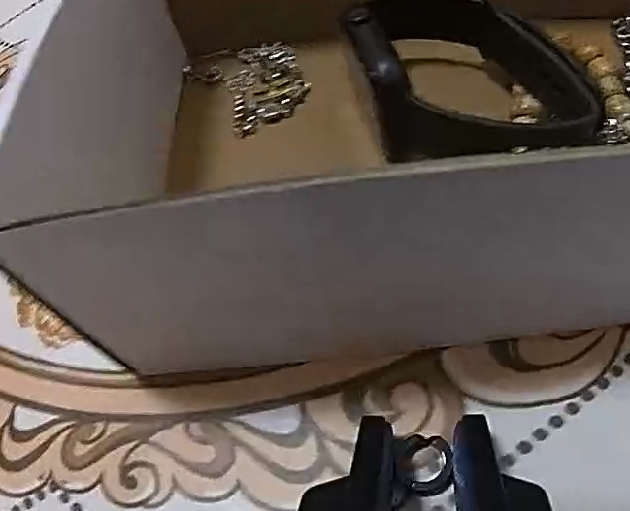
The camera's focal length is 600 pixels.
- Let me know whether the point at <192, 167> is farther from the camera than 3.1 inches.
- Yes.
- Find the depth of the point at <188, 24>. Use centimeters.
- Roughly 19.0 centimeters.
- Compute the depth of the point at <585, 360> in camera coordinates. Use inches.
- Roughly 5.1 inches.
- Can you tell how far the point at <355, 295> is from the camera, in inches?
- Roughly 4.4 inches.
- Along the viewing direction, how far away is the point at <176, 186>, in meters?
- Roughly 0.176 meters.
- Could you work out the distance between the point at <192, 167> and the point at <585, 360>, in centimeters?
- Roughly 12.4 centimeters.
